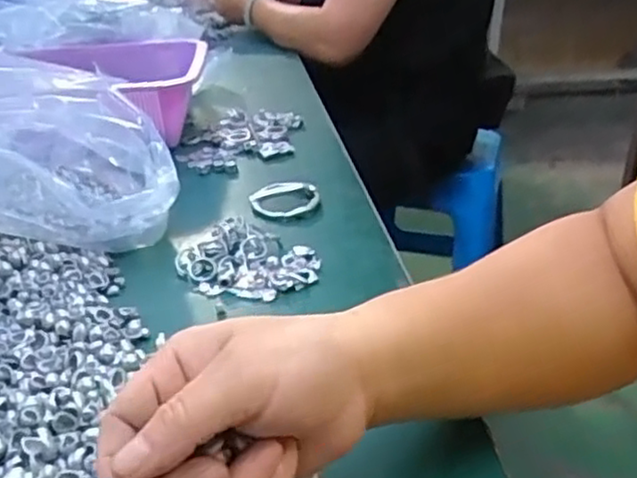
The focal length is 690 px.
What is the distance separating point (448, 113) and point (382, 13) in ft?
0.767

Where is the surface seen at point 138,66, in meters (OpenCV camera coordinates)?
(-0.219, -0.209, 0.838)

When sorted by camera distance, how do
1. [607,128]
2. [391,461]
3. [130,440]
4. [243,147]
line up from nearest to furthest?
[130,440] < [391,461] < [243,147] < [607,128]

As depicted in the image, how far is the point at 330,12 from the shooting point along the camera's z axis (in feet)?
3.361

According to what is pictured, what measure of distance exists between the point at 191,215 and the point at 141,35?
0.341 meters

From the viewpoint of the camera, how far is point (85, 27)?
2.649ft

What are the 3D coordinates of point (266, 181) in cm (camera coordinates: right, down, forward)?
(-4.9, -5.3, 64.0)

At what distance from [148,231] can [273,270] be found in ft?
0.369

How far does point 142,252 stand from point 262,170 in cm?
17.9

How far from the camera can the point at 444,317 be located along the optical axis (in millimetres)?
306

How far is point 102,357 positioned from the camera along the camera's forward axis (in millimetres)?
393

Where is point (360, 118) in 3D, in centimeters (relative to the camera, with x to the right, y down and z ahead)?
(6.5, -19.1, 111.5)

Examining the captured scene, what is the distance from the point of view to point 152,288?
48.0 centimetres

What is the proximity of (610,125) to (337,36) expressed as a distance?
1.551 meters

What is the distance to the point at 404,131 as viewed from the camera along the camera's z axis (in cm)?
117.6

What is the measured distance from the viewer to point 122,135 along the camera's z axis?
57.8 centimetres

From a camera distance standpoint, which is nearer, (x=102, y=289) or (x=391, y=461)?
(x=391, y=461)

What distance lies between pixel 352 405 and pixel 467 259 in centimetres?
101.4

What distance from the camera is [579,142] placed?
227.9 cm

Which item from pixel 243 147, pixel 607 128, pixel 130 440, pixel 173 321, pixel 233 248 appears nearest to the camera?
pixel 130 440

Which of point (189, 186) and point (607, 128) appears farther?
point (607, 128)

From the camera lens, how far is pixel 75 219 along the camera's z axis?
0.511 metres

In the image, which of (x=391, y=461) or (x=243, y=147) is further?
(x=243, y=147)
